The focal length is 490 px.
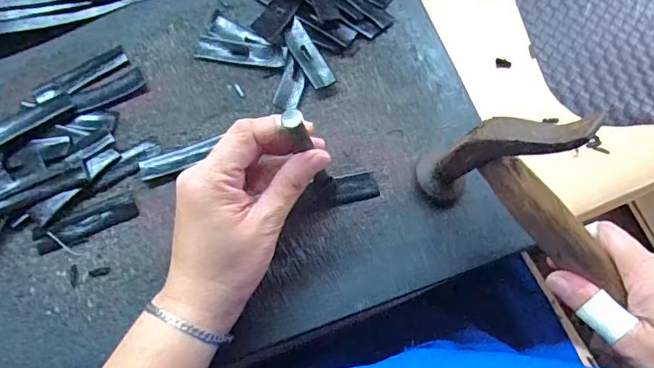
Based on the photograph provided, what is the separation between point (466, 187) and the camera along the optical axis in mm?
362

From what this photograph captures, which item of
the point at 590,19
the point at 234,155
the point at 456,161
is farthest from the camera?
the point at 590,19

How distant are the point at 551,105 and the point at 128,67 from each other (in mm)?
348

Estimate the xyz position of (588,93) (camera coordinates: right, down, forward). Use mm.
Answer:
(222, -77, 411)

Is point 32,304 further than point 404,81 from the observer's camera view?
No

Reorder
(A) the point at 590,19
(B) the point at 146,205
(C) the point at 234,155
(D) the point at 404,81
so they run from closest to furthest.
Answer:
1. (C) the point at 234,155
2. (B) the point at 146,205
3. (D) the point at 404,81
4. (A) the point at 590,19

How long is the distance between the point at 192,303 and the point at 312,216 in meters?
0.108

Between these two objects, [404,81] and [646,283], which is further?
[404,81]

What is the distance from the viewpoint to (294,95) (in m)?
0.370

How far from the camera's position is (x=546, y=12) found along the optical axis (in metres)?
0.441

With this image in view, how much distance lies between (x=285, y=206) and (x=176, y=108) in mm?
143

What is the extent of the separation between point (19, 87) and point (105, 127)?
79 mm

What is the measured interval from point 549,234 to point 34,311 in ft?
1.091

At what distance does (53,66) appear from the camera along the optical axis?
381 mm

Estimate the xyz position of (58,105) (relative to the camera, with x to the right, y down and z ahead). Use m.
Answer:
(-0.202, -0.059, 0.367)

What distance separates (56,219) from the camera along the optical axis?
1.114 ft

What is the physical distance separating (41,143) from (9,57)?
0.085 m

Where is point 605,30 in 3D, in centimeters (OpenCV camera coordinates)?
(25.0, -13.8, 43.4)

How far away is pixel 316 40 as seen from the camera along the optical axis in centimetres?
38.8

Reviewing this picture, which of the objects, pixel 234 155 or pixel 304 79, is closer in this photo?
pixel 234 155

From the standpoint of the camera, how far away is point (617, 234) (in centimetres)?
30.1

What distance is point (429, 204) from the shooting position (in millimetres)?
353

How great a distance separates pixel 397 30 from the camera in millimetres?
403
